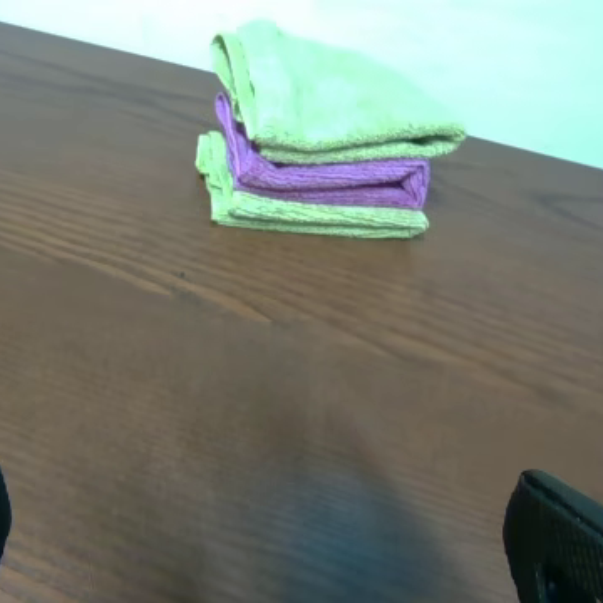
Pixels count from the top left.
The gripper is, relative to the green cloth @ 329,109 in this image, on the left.
Going from the purple cloth @ 386,183 to the green cloth @ 329,109 in camera left/right, up/down and forward/back terms: 43 mm left, 42 mm up and 25 mm back.
